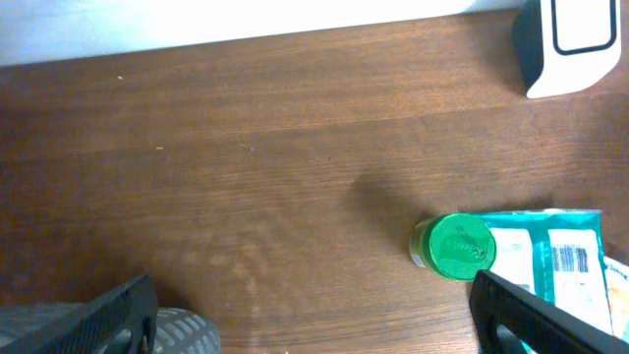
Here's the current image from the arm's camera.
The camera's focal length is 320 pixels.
Is the point at (402, 55) at less than 100 centimeters from the camera? Yes.
Distance from camera to the point at (485, 250): does it exceed 57 centimeters? No.
What's the depth of the point at (507, 308) in this frame? Answer in cm. No need to be exact. Reply in plain English. Seen from the camera, the point at (507, 308) lies at a depth of 8 centimeters.
Give me the range from the camera to the point at (26, 104). Answer in cm. No need to be exact. Reply in plain English. The estimated depth of the point at (26, 104) from the camera is 46 centimeters.
What's the z-distance of the point at (569, 89) from the camera? Answer in cm. No need to be exact. Reply in plain English. The depth of the point at (569, 89) is 42 centimeters.
Let me know the depth of the point at (20, 300). Answer in cm. No need to be exact. Reply in plain English. Measured from the camera, the point at (20, 300) is 40 centimeters away.
Tell me how far into the scene the point at (428, 162) sits, measured from the camera. Answer in cm. No need to be exact. Reply in plain English. The point at (428, 162) lies at roughly 42 centimeters from the camera.
